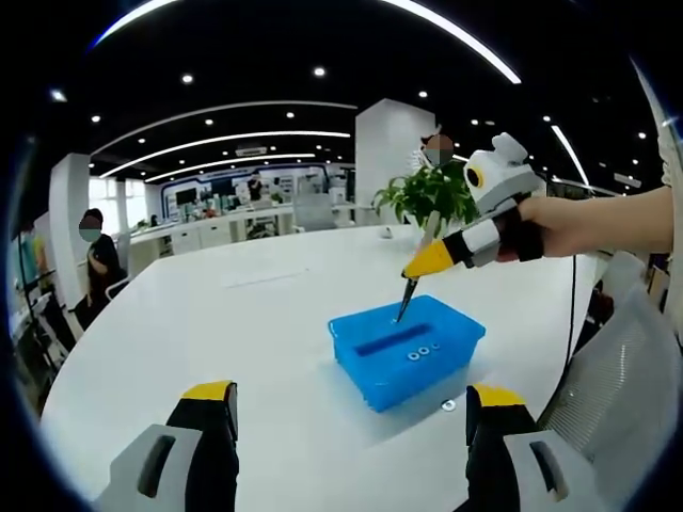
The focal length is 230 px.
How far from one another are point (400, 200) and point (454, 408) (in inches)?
27.16

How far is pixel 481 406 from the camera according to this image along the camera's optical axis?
0.078 metres

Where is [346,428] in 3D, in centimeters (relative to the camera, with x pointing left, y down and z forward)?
(0.7, 14.7, 18.4)

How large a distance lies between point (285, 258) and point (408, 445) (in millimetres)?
645

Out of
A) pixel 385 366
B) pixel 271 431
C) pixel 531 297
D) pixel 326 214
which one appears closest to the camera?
pixel 271 431

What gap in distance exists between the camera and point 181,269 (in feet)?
2.095

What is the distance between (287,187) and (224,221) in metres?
2.674

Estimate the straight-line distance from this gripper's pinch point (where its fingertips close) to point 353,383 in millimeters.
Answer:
142

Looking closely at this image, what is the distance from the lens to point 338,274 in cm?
57.1

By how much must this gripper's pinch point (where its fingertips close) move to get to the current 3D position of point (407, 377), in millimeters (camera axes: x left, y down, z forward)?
(-46, 35, 76)

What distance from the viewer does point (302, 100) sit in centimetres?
267.4

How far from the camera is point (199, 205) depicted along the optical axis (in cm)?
393.7

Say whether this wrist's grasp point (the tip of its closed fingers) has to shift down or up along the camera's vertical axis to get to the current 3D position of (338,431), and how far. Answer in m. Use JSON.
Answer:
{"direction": "down", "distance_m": 0.090}

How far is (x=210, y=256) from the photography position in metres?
0.778

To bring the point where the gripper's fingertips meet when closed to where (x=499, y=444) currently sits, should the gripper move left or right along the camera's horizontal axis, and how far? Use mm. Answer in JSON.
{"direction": "right", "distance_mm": 48}

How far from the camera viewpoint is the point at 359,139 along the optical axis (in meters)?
3.191

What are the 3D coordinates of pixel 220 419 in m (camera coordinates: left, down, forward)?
(0.051, 0.055, 0.062)

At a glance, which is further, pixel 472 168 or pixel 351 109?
pixel 351 109

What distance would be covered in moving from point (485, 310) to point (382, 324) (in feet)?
0.758

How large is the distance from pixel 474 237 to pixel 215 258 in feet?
2.803

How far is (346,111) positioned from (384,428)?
442.7cm

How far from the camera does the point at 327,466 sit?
143 millimetres

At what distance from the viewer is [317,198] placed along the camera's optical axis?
227.2 cm

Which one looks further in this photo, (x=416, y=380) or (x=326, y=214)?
(x=326, y=214)

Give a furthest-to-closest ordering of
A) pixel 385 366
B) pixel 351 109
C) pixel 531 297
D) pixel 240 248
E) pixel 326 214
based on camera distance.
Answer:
pixel 351 109
pixel 326 214
pixel 240 248
pixel 531 297
pixel 385 366

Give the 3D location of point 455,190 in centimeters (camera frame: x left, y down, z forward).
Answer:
(-32.6, -27.9, 63.4)

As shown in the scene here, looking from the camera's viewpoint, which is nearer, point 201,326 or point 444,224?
point 201,326
